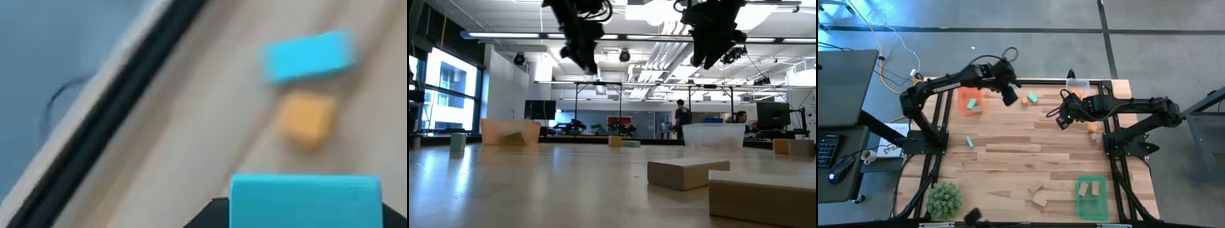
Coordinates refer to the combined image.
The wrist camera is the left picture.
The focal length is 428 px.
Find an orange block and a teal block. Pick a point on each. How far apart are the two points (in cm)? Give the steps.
Orange block: pixel (304, 117), depth ≈ 29.3 cm
Teal block: pixel (308, 56), depth ≈ 31.7 cm
Gap in the image plane ≈ 4.8 cm
Depth gap = 31.7 - 29.3 = 2.4 cm
Total distance = √(gap in the image plane² + depth gap²) = √(4.8² + 2.4²) = 5.4 cm
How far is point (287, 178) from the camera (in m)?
0.085
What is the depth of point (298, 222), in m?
0.083
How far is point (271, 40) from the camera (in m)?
0.338
